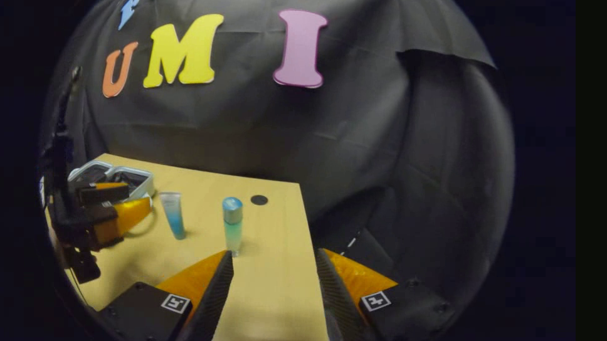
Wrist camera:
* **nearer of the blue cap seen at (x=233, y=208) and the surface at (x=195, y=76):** The blue cap seen at (x=233, y=208)
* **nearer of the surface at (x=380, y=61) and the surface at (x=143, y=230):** The surface at (x=143, y=230)
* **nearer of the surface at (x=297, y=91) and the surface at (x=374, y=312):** The surface at (x=374, y=312)
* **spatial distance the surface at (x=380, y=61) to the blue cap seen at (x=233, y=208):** 29 inches
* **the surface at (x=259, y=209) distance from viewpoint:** 24 inches
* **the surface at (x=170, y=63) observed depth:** 22 inches
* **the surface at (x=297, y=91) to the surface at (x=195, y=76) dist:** 15 inches
